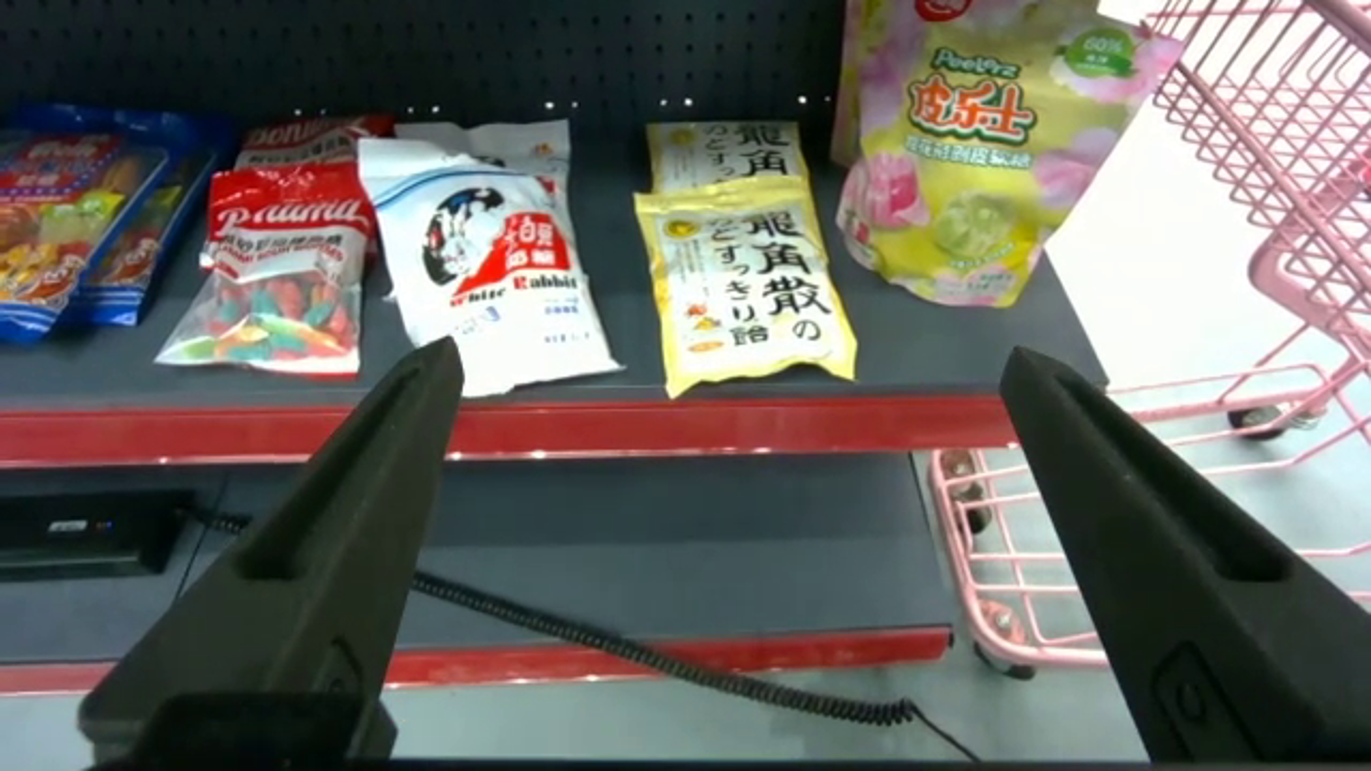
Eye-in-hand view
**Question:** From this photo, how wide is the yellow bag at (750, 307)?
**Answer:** The yellow bag at (750, 307) measures 12.1 centimeters across.

